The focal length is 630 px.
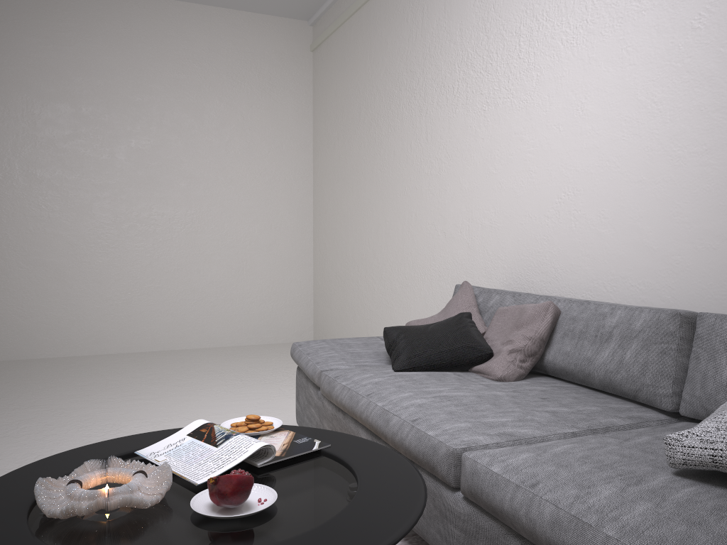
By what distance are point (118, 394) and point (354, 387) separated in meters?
2.41

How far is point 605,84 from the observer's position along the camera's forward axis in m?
2.69

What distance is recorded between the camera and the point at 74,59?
5425 mm

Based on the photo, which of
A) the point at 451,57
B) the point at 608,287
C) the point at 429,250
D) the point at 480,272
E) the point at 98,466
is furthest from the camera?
the point at 429,250

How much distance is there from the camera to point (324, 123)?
19.7 ft

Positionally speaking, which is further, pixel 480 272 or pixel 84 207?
pixel 84 207

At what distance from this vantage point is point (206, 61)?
588 cm

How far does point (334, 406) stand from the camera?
2473mm

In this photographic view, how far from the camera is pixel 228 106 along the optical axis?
5985 mm

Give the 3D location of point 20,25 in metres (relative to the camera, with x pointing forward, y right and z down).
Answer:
(5.25, -3.07, -2.06)

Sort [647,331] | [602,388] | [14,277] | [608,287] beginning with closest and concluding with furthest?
[647,331], [602,388], [608,287], [14,277]

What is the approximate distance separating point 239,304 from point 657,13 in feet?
15.1

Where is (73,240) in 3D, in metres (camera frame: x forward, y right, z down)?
(5.47, -2.74, -0.28)

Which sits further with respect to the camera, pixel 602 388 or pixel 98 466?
pixel 602 388

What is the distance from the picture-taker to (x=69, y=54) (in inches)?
213

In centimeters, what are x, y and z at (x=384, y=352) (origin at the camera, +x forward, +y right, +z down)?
(288, -2, 36)

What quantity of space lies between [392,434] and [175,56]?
4975 mm

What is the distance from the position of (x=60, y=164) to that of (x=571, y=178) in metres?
4.47

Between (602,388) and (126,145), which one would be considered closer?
(602,388)

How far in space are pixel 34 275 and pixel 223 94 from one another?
2.33 meters

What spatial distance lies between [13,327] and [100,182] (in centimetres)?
143

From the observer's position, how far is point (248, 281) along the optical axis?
6127 millimetres

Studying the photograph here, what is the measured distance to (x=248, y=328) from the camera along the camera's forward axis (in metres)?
6.14
